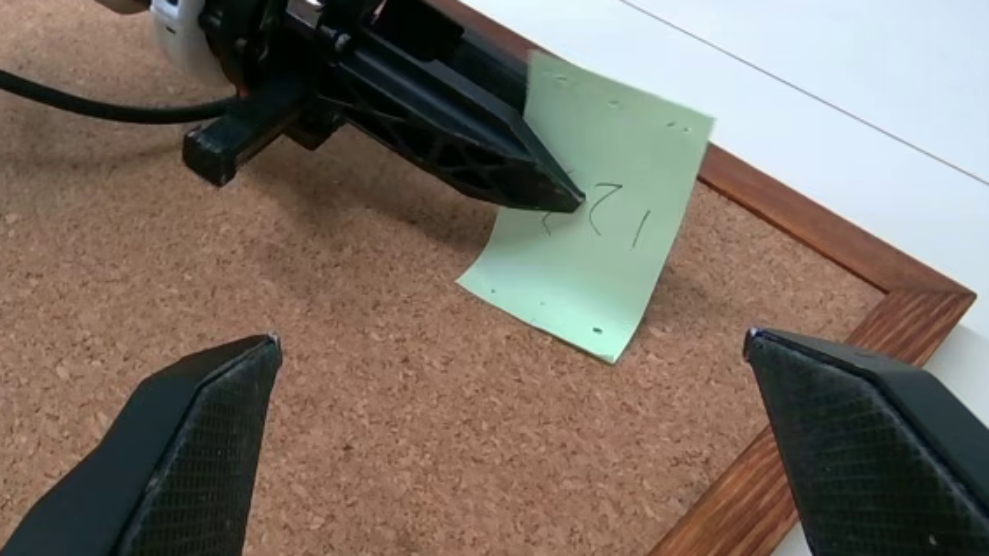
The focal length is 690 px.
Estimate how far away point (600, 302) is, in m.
0.19
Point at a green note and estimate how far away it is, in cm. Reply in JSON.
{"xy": [577, 274], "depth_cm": 19.5}
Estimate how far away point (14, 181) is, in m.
0.22
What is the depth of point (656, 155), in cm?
16.8
